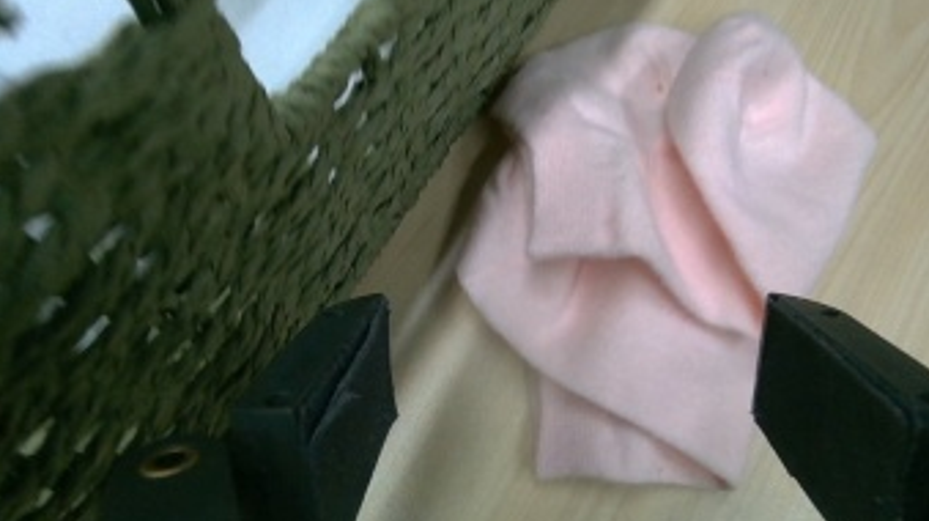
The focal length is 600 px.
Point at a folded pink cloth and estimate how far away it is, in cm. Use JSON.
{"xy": [650, 256], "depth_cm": 14.1}
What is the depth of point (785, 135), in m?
0.17
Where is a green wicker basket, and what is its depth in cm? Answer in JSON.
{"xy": [116, 228], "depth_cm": 6.9}
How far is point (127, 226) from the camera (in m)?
0.07
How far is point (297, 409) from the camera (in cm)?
6.7
